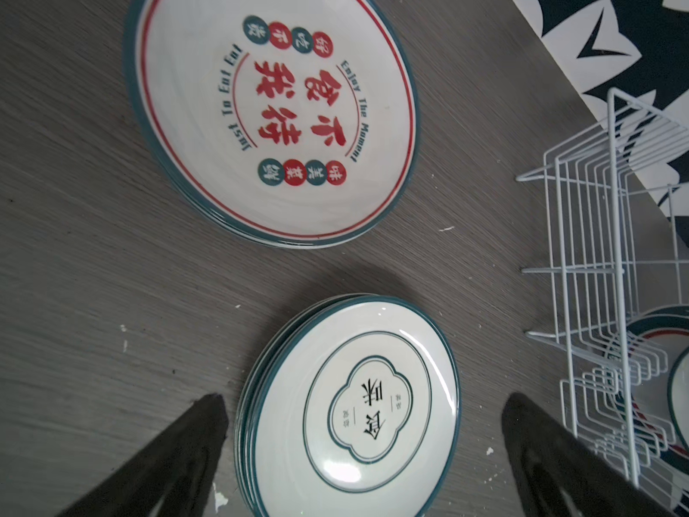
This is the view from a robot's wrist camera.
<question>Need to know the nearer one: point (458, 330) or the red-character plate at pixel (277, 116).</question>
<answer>the red-character plate at pixel (277, 116)</answer>
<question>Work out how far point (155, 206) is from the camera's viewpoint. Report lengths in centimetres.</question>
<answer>20.2 centimetres</answer>
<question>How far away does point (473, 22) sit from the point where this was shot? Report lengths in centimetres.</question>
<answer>34.5 centimetres</answer>
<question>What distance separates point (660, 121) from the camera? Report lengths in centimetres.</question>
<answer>45.3 centimetres</answer>
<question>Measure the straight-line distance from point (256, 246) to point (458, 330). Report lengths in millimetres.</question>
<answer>226 millimetres</answer>
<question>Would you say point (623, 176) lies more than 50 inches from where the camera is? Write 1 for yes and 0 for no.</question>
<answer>0</answer>
